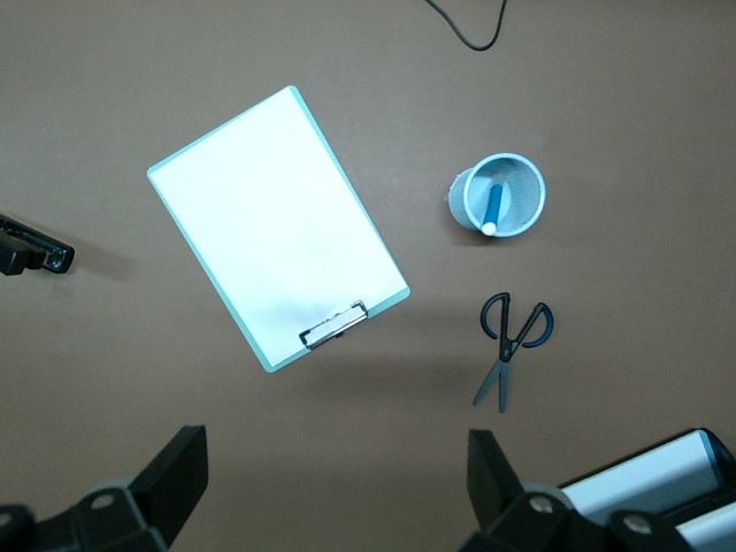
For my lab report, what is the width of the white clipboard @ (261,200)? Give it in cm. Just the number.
22.0
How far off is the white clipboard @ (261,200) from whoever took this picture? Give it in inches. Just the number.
22.6
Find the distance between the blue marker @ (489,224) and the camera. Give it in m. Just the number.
0.466
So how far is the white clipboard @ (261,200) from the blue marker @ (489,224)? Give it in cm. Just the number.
28.9
